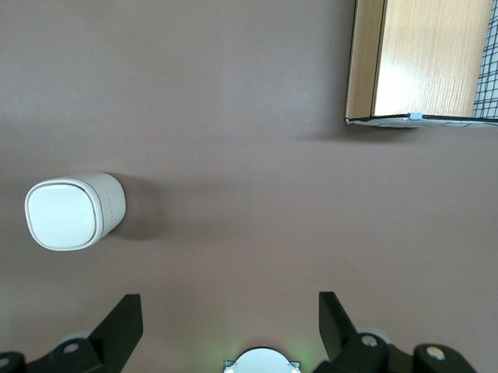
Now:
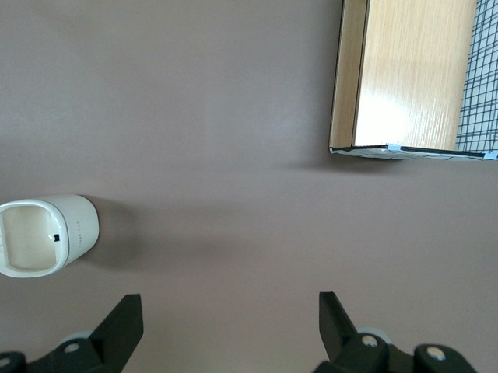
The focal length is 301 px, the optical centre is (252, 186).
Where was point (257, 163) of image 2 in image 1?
[276, 136]
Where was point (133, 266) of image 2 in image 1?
[159, 238]
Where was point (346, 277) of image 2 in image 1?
[361, 243]
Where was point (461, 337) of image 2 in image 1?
[469, 294]
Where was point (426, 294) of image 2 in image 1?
[436, 256]
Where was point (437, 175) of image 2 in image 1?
[451, 142]
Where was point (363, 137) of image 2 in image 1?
[382, 107]
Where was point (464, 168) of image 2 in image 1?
[477, 134]
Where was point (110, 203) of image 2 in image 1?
[135, 180]
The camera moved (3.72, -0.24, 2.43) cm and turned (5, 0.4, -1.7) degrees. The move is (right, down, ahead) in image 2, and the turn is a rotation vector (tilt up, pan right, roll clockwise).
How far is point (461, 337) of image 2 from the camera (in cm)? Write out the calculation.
In image 1: (469, 294)
Lens distortion: small
Without the rotation = (469, 294) rotated by (-5, -0.4, 1.7) degrees = (470, 331)
Disparity in x = 470 - 461 = 9 px, too small to triangulate
Depth by eye ≈ 66.2 cm
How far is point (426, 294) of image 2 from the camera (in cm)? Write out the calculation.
In image 1: (436, 256)
Lens distortion: small
Without the rotation = (436, 256) rotated by (-5, -0.4, 1.7) degrees = (435, 290)
Disparity in x = 435 - 426 = 9 px, too small to triangulate
Depth by eye ≈ 65.1 cm
